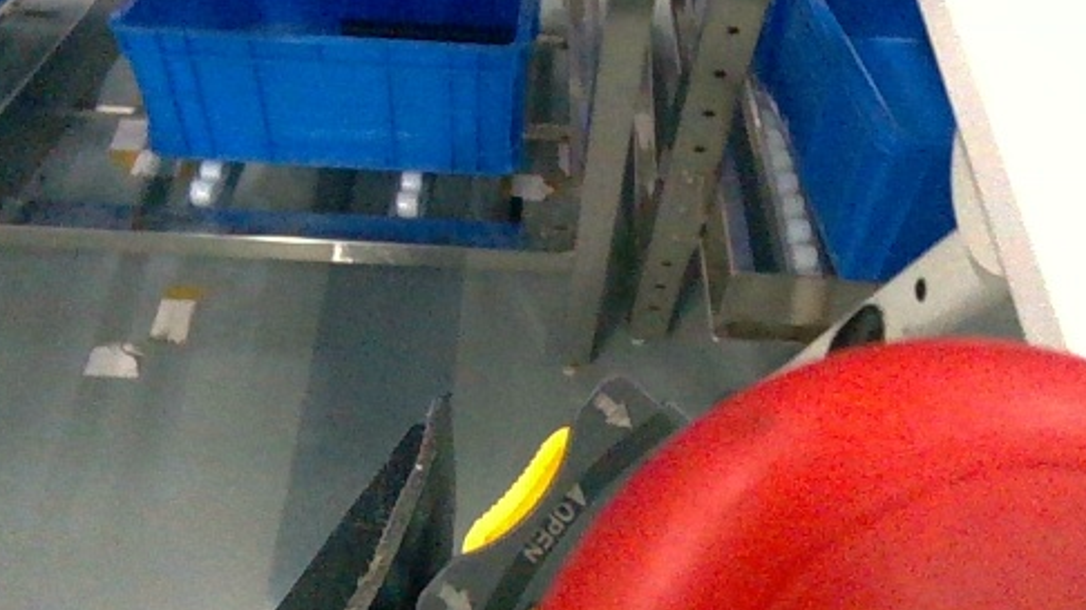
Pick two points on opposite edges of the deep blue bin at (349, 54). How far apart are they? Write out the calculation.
Actual size ~ 41.3 cm
Edges: (122, 43), (526, 63)
Size in pixels = sqrt((526 - 122)**2 + (63 - 43)**2) = 404 px
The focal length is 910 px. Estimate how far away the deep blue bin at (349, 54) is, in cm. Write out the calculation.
Distance from the camera = focal length * actual size / size in pixels = 910 * 41.3 / 404 = 93.0 cm
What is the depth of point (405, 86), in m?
0.943
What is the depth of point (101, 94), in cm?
123.4
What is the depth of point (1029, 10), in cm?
49.2
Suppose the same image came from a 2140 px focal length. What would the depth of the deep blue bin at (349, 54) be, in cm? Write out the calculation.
Distance from the camera = focal length * actual size / size in pixels = 2140 * 41.3 / 404 = 218.8 cm
